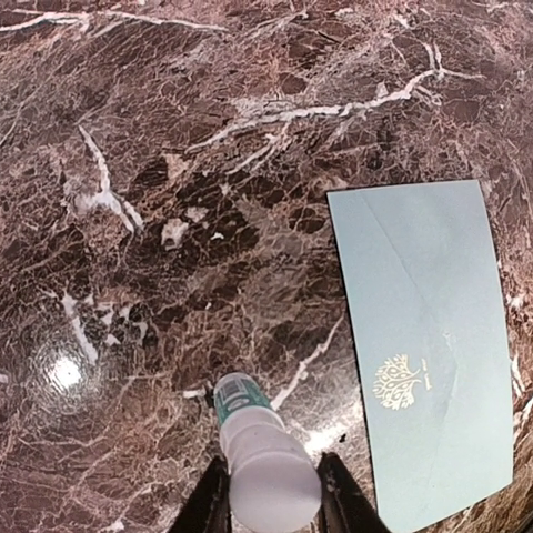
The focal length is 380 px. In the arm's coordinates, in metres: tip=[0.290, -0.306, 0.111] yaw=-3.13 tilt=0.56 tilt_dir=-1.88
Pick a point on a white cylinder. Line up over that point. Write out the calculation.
White cylinder: at (274, 483)
Where the gripper would land: (276, 470)
Offset right in the image ≈ -0.003 m
Offset up in the image ≈ 0.002 m
Image right, in the arm's axes = (cos(yaw), sin(yaw)) = (cos(-3.13), sin(-3.13)) = (-1.000, -0.012)
Image up, in the arm's axes = (-sin(yaw), cos(yaw)) = (0.012, -1.000)
Move = offset right · image right + offset up · image up = -0.003 · (-1.000, -0.012) + 0.002 · (0.012, -1.000) = (0.003, -0.002) m
Goal = tip + move = (0.290, -0.306) + (0.003, -0.002) = (0.293, -0.308) m
Length of the move = √(0.003² + (-0.002)²) = 0.004 m
Already lined up (within 0.02 m)? 0.004 < 0.02, so yes
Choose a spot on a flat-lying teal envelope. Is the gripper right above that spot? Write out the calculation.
Flat-lying teal envelope: at (415, 247)
Where the gripper would land: (276, 470)
Offset right in the image ≈ 0.101 m
Offset up in the image ≈ 0.078 m
Image right, in the arm's axes = (cos(yaw), sin(yaw)) = (cos(-3.13), sin(-3.13)) = (-1.000, -0.012)
Image up, in the arm's axes = (-sin(yaw), cos(yaw)) = (0.012, -1.000)
Move = offset right · image right + offset up · image up = 0.101 · (-1.000, -0.012) + 0.078 · (0.012, -1.000) = (-0.100, -0.079) m
Goal = tip + move = (0.290, -0.306) + (-0.100, -0.079) = (0.190, -0.385) m
Length of the move = √((-0.100)² + (-0.079)²) = 0.127 m
Lined up (within 0.02 m)? 0.127 ≥ 0.02, so no
